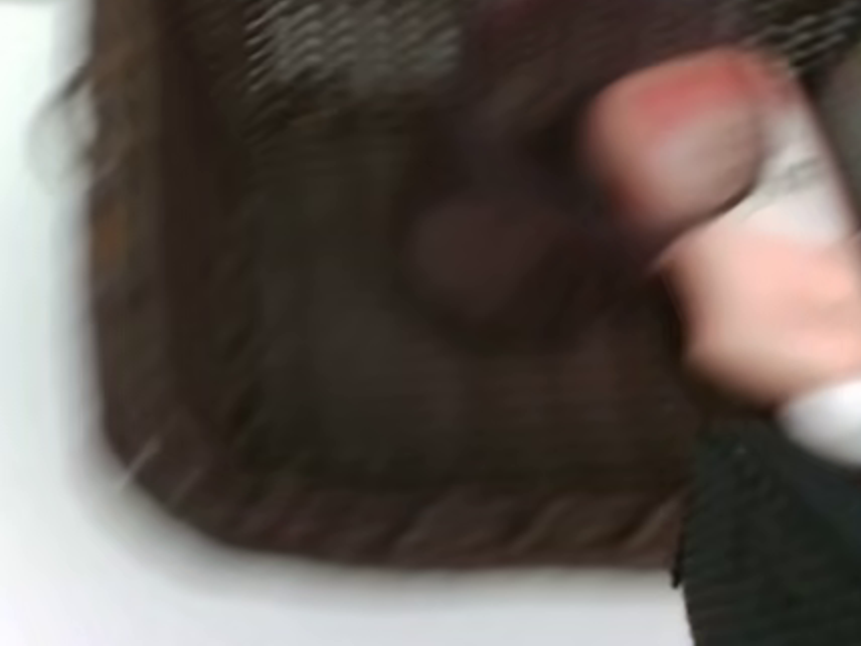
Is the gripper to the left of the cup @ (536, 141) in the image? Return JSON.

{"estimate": true}

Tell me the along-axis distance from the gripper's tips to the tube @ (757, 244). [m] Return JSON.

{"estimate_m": 0.191}

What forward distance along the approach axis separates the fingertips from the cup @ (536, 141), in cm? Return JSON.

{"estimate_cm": 24.1}

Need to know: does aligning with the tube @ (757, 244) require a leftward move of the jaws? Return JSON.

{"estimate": false}

